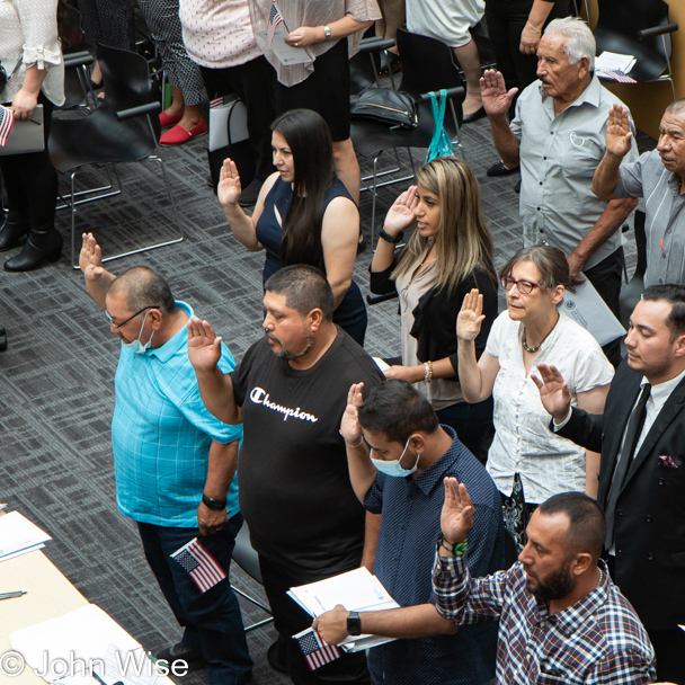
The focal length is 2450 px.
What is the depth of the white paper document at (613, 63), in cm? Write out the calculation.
Edges: (594, 61), (635, 63)
Physical size ≈ 22.9 cm
Size in the image = √((635 - 594)² + (63 - 61)²) = 41 px
Distance from the camera = focal length · physical size / size in the image = 2450 · 22.9 / 41 = 1368.4 cm
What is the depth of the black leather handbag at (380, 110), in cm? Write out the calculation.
Edges: (352, 103), (417, 116)
Physical size ≈ 36.0 cm
Size in the image = √((417 - 352)² + (116 - 103)²) = 66 px
Distance from the camera = focal length · physical size / size in the image = 2450 · 36.0 / 66 = 1336.4 cm
